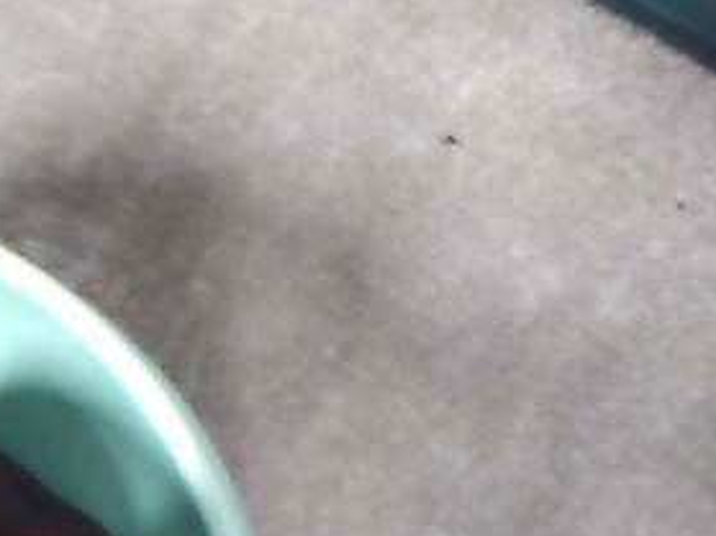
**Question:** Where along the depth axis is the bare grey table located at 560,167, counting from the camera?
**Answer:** ~175 mm.

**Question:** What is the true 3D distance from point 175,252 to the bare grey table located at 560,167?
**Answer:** ~60 mm.

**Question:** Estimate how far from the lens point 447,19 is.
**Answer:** ~178 mm.

